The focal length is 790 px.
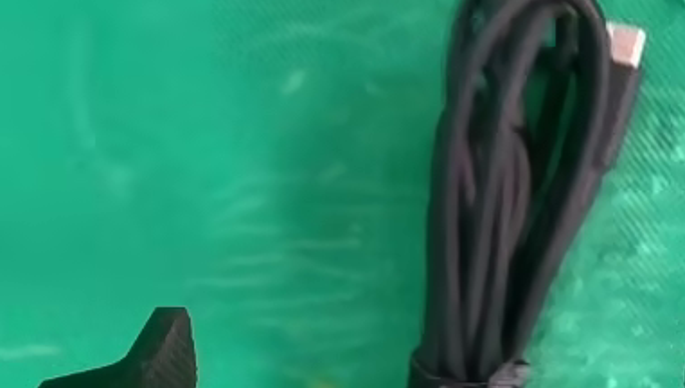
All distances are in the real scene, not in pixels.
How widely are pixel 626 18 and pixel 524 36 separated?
0.03m

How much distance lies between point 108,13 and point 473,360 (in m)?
0.12

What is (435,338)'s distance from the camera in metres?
0.17

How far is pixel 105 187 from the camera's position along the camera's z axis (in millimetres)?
201

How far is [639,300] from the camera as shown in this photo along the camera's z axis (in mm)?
177

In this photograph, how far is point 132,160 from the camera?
19.8 cm

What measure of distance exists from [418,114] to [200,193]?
57 mm

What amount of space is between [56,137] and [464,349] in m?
0.11

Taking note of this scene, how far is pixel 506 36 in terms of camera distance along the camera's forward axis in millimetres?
153

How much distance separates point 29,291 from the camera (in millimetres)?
209

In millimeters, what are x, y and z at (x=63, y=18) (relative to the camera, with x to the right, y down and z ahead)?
(-65, -41, 196)

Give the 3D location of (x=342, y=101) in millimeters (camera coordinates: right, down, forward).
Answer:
(0, -21, 185)

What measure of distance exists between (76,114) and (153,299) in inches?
1.93

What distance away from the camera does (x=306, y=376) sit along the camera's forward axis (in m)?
0.20

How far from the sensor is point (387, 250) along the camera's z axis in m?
0.19

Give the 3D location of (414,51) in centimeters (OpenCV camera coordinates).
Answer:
(1.7, -3.2, 18.0)

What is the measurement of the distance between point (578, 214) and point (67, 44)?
0.13 m

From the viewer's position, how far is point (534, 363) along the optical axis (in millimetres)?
184
